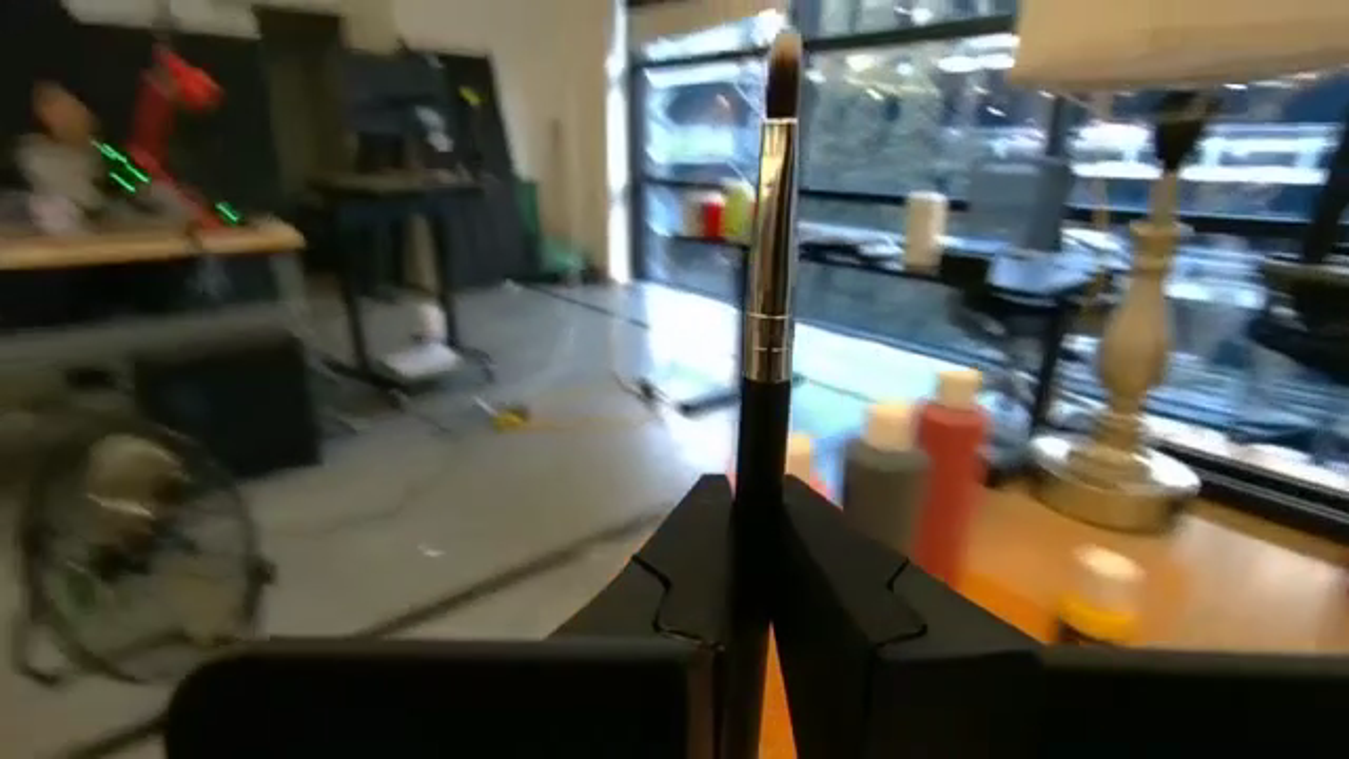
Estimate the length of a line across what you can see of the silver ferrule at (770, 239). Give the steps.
Real size: about 3.4 cm
Opposite edges: (765, 381), (776, 121)
Apparent size = sqrt((776 - 765)^2 + (381 - 121)^2) = 260 px
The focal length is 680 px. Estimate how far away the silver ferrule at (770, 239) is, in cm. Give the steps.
Depth = focal length * real size / apparent size = 680 * 3.4 / 260 = 8.9 cm
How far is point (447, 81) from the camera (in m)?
2.93
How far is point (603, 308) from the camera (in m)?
4.70
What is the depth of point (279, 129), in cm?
287.6
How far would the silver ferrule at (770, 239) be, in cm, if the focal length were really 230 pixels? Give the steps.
Depth = focal length * real size / apparent size = 230 * 3.4 / 260 = 3.0 cm
